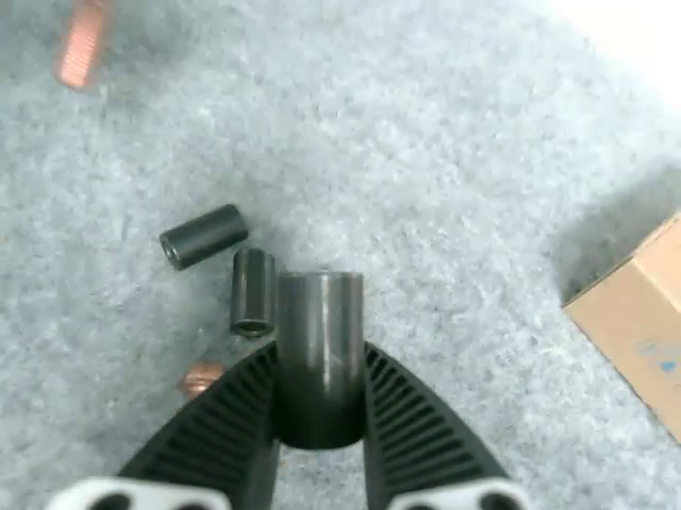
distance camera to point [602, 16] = 39cm.
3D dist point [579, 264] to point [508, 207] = 5cm.
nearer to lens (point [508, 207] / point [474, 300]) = Point [474, 300].
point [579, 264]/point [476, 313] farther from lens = Point [579, 264].
